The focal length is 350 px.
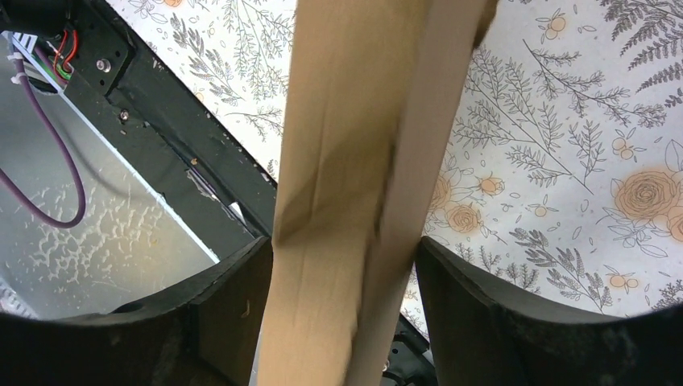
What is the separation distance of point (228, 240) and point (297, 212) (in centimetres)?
29.2

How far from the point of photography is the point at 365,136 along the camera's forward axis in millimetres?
114

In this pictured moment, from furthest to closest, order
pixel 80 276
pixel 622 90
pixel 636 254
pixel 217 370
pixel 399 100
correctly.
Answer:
pixel 80 276 → pixel 636 254 → pixel 622 90 → pixel 399 100 → pixel 217 370

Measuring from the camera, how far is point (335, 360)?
14.1 cm

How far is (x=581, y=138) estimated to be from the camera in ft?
0.912

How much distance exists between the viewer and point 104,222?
0.443 meters

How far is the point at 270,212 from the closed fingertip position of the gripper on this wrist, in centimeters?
23.7

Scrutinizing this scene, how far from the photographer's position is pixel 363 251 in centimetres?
12.5

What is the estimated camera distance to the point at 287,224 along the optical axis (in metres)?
0.133

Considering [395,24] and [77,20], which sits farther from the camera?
[77,20]

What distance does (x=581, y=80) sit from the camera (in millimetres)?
268

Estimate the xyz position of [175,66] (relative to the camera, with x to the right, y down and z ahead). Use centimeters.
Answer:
(-17.7, -13.6, 36.0)

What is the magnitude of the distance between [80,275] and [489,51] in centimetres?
57.6

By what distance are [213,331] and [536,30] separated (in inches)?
11.99

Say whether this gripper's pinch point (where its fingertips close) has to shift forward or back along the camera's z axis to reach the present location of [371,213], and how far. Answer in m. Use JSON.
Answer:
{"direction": "back", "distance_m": 0.029}

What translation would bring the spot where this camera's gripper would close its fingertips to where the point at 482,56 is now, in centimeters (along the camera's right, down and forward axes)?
(11.3, -13.3, 13.3)

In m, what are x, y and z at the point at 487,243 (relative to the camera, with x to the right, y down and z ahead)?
(0.132, 0.043, 0.320)

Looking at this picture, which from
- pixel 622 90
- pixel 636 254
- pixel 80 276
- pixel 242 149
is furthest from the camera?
pixel 80 276

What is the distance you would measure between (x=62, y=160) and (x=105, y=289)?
0.180 m

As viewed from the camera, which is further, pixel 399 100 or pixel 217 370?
pixel 399 100

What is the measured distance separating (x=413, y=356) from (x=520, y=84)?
0.283 metres

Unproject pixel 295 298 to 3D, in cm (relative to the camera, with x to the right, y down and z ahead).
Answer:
(-2.0, 4.1, 14.0)

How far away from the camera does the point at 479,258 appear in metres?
0.326

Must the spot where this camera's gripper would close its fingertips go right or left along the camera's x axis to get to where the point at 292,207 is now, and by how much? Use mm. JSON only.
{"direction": "left", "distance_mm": 19}

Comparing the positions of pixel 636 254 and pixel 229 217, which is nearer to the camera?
pixel 636 254

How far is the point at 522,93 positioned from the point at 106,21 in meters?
0.417

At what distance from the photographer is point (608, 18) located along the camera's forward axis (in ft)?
0.832
